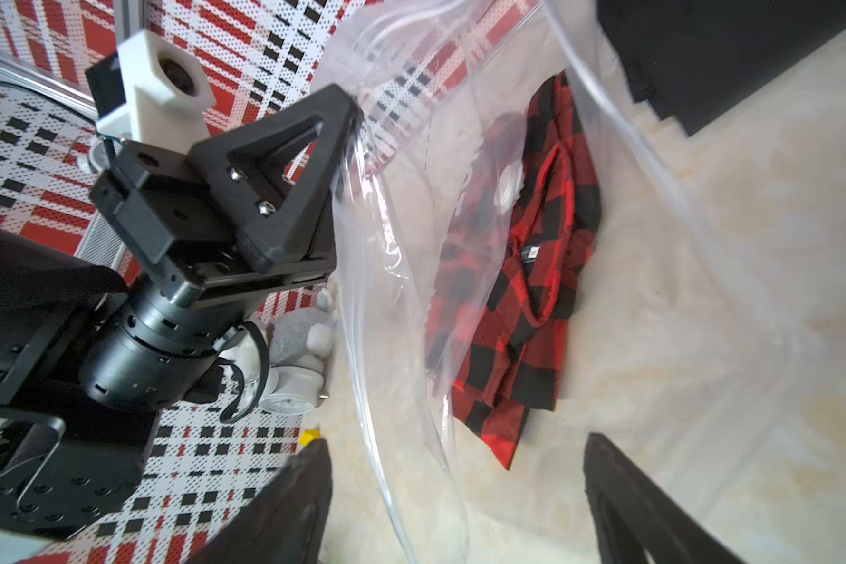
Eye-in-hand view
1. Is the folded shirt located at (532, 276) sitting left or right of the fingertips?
Right
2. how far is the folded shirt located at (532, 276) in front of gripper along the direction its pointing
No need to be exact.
202 mm
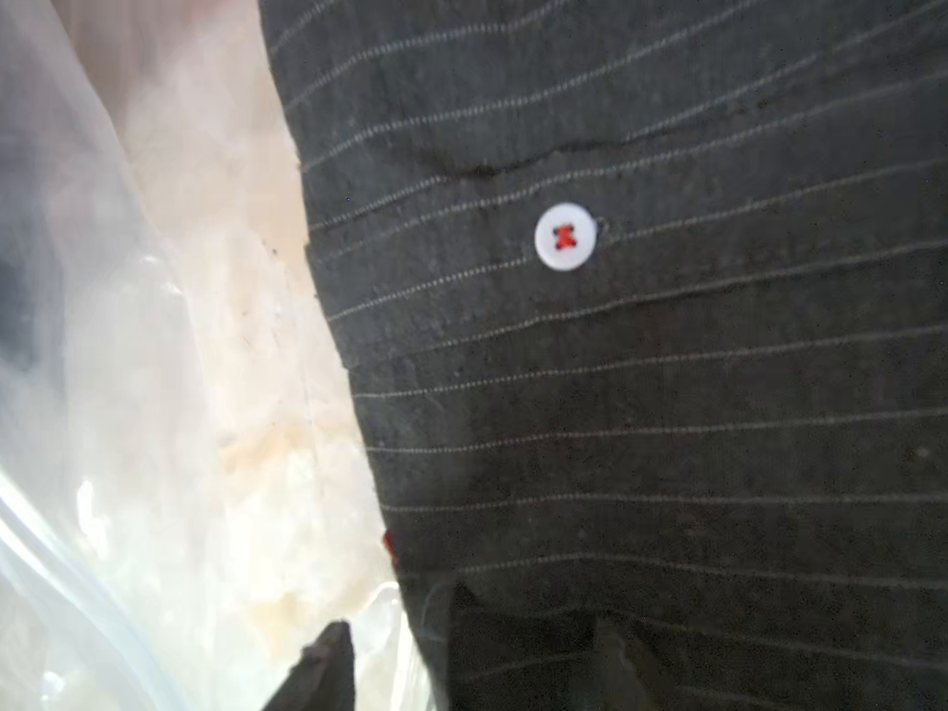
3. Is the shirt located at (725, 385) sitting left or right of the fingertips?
Right
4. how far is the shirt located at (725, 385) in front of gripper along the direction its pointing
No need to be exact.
24 mm
